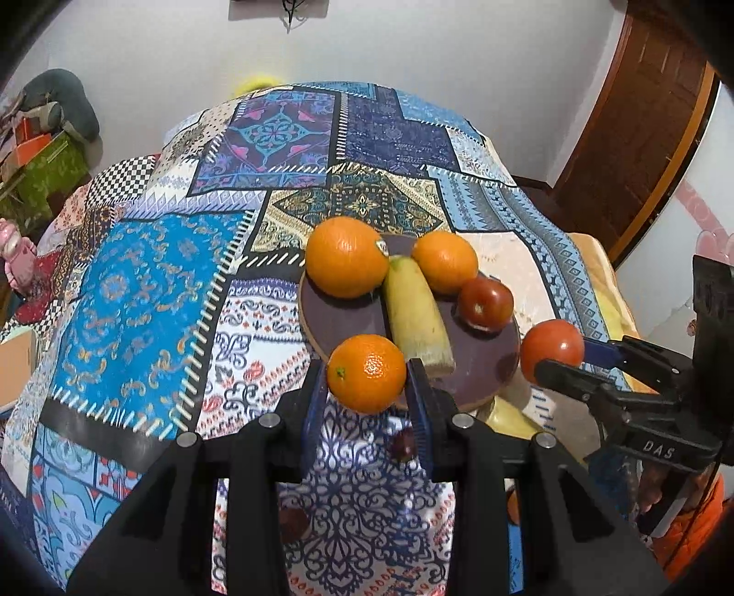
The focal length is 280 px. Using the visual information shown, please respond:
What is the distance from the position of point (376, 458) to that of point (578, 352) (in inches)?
5.65

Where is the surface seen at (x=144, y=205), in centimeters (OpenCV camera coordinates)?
(-30.8, -12.5, 28.2)

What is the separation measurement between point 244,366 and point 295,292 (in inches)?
3.00

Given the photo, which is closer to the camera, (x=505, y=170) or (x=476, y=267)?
(x=476, y=267)

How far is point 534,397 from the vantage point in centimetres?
20.5

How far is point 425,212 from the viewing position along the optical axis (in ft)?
1.167

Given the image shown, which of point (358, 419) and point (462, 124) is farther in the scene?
point (462, 124)

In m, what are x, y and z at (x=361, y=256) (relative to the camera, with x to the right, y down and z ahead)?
(-0.005, -0.029, 0.202)

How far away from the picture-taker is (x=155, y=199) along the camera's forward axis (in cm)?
29.2

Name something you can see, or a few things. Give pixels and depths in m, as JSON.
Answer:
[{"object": "orange", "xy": [367, 372], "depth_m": 0.105}, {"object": "plate", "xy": [480, 366], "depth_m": 0.207}, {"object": "patterned cloth", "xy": [138, 274], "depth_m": 0.213}]

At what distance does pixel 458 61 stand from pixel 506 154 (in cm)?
79.6

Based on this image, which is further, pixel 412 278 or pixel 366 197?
pixel 366 197

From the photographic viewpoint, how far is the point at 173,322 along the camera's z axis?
0.615 ft

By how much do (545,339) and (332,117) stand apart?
45.3 centimetres

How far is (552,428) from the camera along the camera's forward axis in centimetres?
18.4

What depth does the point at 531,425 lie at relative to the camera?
0.521ft

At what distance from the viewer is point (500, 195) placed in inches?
16.39

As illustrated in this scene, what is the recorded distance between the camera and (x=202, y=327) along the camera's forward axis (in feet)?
0.628
